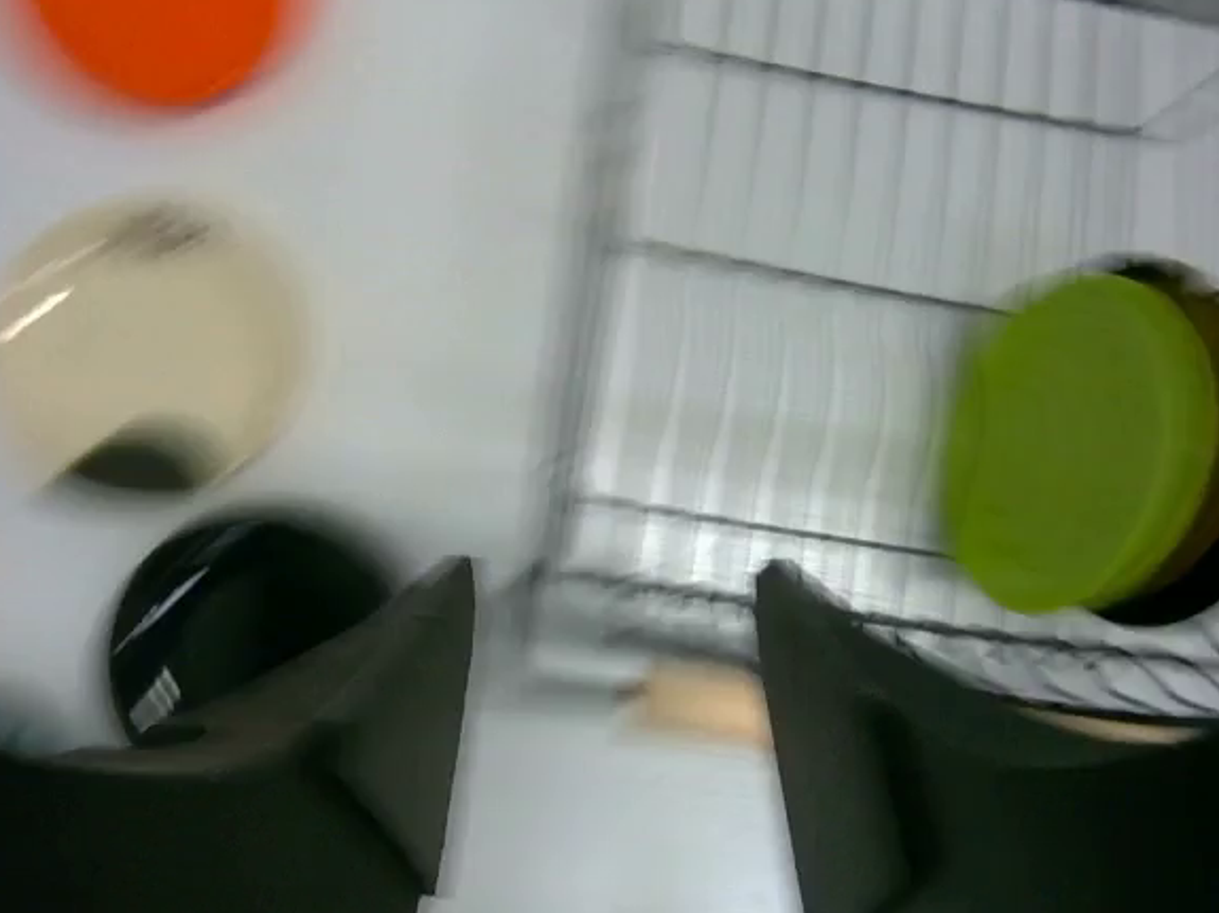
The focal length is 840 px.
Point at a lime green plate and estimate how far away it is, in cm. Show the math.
Pixel: (1086, 412)
Edge pixels: (1081, 276), (1081, 604)
Span in the image = 604 - 276 = 328 px
Actual span ≈ 13.7 cm
Distance = focal length * actual span / span in the image = 840 * 13.7 / 328 = 35.1 cm
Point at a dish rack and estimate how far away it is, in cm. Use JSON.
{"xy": [851, 142], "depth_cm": 45.1}
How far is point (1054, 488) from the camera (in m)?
0.351
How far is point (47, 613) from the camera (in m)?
0.387
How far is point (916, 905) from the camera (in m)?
0.071
